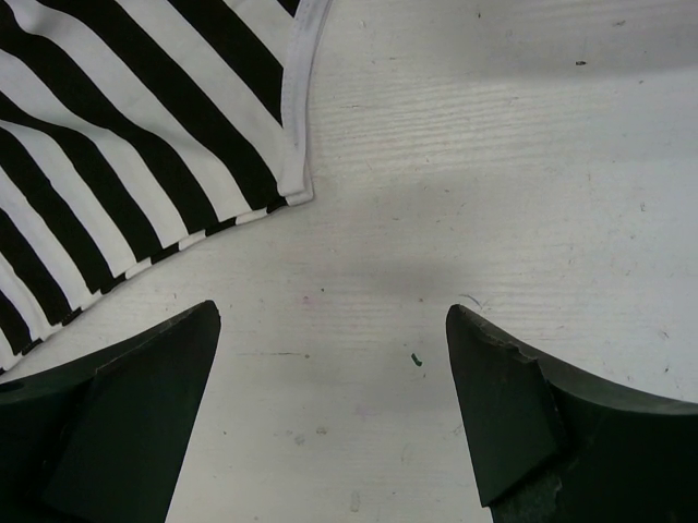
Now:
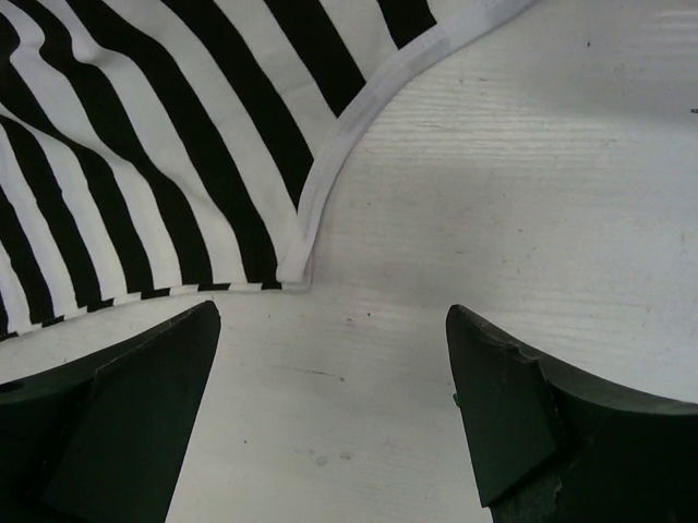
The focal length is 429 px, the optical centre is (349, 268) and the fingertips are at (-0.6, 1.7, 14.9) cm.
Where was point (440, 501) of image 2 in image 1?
[416, 460]
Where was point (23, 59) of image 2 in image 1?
out of view
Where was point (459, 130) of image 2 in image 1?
[379, 106]
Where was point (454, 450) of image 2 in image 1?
[422, 409]
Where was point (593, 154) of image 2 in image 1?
[500, 112]
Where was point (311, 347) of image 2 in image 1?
[274, 329]
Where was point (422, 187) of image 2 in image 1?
[354, 164]
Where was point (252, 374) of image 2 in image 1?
[223, 365]
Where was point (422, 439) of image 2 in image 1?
[390, 402]
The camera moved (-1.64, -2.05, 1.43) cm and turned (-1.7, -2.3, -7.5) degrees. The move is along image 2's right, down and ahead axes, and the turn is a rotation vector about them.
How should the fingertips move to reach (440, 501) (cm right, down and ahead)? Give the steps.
Match in image 1: (416, 460)
Lens distortion: small
With the camera's turn undone = (416, 460) rotated by (1.7, 2.3, 7.5) degrees = (408, 454)
Parallax in y = 454 - 501 = -47 px
Pixels from centre = 454 - 268 = 186 px
Depth = (focal length × move down - pixels from centre × move ahead) / parallax = (429 × (-2.05) - 186 × 1.43) / (-47) = (-879.45 - 265.98) / (-47) = -1145.43 / (-47) = 24.4 cm
Right of the camera ≈ 5.2 cm
Down from the camera ≈ 13.5 cm
From the fingertips = (right, down, depth) - fingertips = (5.2, 13.5, 24.4) - (-0.6, 1.7, 14.9) = (5.8, 11.8, 9.5) cm
Between the fingers? no
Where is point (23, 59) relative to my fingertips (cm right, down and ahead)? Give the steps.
Match in image 1: out of view, so can't triangulate
Depth by eye ≈ 23.3 cm
Right of the camera ≈ -18.0 cm
Down from the camera ≈ -11.5 cm
From the fingertips = (right, down, depth) - fingertips = (-18.0, -11.5, 23.3) - (-0.6, 1.7, 14.9) = (-17.4, -13.2, 8.4) cm
Between the fingers? no
